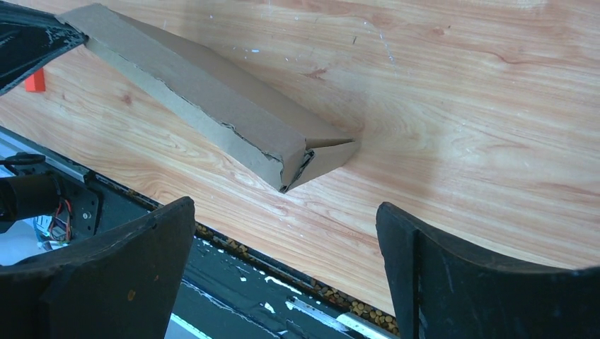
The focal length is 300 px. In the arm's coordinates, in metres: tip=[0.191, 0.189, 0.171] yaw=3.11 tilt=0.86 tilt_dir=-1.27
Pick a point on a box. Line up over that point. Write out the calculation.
Box: at (281, 141)
Where the gripper would land: (350, 173)
Gap right in the image ≈ -0.007 m
Gap up in the image ≈ 0.031 m
Image right, in the arm's axes = (cos(yaw), sin(yaw)) = (cos(3.11), sin(3.11)) = (-1.000, 0.032)
Image up, in the arm's axes = (-sin(yaw), cos(yaw)) = (-0.032, -1.000)
Move = gap right × image right + gap up × image up = -0.007 × (-1.000, 0.032) + 0.031 × (-0.032, -1.000) = (0.006, -0.031) m
New position = tip + move = (0.191, 0.189) + (0.006, -0.031) = (0.197, 0.158) m
Distance to move = √(0.006² + (-0.031)²) = 0.032 m
Lined up before the move (within 0.02 m)? 0.032 ≥ 0.02, so no
